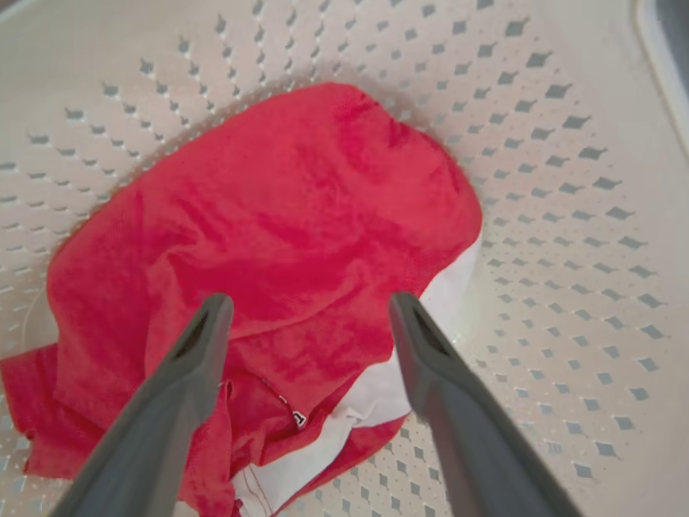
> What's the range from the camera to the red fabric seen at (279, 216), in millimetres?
roughly 184 mm
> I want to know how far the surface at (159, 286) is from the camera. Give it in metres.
roughly 0.173 m
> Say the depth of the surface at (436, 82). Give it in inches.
roughly 6.6 in
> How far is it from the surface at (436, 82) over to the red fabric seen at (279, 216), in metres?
roughly 0.089 m
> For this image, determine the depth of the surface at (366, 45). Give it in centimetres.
roughly 16.2 cm
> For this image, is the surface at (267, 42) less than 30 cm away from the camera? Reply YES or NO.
YES
